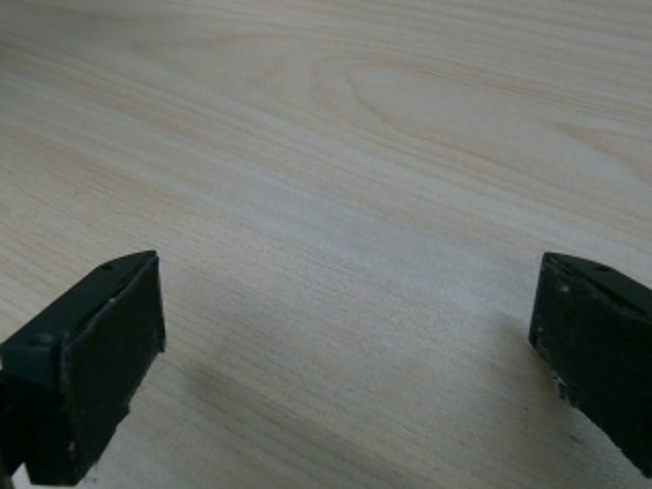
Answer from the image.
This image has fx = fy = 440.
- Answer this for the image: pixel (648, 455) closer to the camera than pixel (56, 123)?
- yes
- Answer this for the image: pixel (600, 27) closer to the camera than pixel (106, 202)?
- no
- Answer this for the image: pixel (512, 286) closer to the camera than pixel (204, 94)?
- yes
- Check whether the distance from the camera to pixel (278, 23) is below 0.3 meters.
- yes
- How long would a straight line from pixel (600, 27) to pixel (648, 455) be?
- about 0.153 meters
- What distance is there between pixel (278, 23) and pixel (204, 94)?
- about 0.046 meters
